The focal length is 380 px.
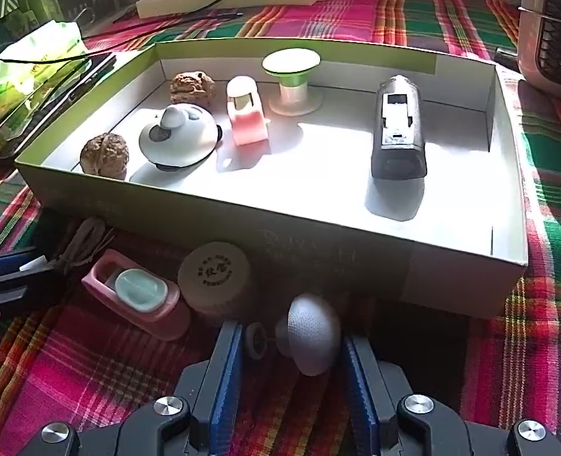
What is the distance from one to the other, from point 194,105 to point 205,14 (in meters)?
0.28

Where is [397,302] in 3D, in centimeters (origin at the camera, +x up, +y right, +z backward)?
(-2.8, 4.4, -13.6)

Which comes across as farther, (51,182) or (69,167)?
(69,167)

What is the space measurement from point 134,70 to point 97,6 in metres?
0.42

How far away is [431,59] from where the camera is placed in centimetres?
19.7

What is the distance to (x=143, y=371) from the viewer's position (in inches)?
5.11

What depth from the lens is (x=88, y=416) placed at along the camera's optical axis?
4.66 inches

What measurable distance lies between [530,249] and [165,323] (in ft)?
0.50

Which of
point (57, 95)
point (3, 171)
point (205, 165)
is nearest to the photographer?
point (205, 165)

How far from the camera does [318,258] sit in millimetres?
133

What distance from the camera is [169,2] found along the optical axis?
432mm

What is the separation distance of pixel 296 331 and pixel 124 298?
0.06 meters

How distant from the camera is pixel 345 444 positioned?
0.346 feet

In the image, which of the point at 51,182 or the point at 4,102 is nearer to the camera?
the point at 51,182

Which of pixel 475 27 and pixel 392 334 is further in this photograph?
pixel 475 27

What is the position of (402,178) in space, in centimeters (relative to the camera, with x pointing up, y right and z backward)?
(2.4, 5.8, -17.4)

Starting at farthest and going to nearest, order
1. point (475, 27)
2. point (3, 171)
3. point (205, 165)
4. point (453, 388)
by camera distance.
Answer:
1. point (475, 27)
2. point (3, 171)
3. point (205, 165)
4. point (453, 388)

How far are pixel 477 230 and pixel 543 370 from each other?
67 millimetres

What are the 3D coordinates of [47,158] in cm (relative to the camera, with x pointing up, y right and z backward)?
(4.1, -13.8, -19.2)

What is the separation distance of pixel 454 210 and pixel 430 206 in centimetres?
1.2

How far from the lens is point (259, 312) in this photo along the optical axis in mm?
140

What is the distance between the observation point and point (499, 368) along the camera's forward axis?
11.2 cm

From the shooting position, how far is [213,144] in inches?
7.97
